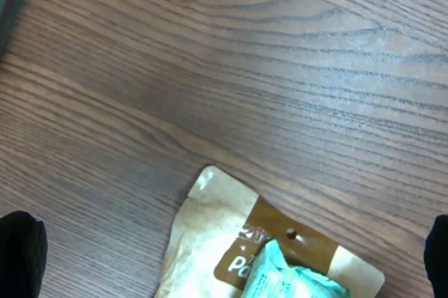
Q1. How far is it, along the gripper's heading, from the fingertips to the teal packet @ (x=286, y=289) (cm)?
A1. 9.8 cm

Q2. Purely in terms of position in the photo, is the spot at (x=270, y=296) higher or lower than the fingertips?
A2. lower

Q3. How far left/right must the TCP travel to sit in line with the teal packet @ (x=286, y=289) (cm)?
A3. 3.9 cm to the right

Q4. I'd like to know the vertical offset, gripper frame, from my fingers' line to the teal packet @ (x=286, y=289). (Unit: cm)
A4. 14.7 cm down

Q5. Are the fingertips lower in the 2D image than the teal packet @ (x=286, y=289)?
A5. no

